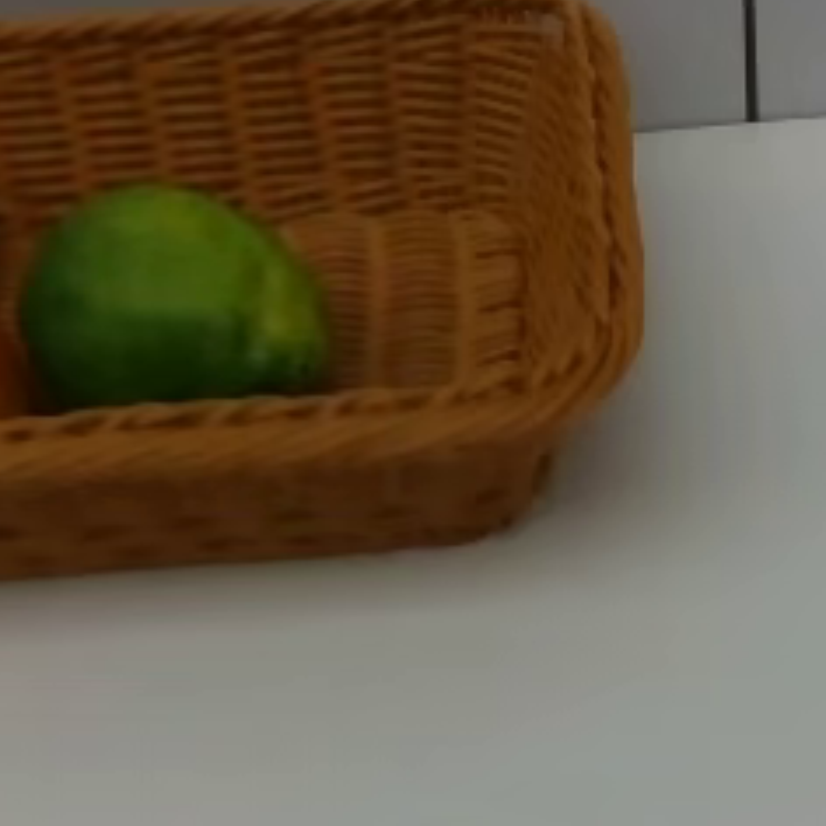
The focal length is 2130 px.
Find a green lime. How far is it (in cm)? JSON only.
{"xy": [166, 295], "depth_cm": 54.7}
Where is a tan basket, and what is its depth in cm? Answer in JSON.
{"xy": [428, 138], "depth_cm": 66.2}
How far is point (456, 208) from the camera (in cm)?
67.5
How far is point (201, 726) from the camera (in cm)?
52.8
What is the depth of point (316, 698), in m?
0.533
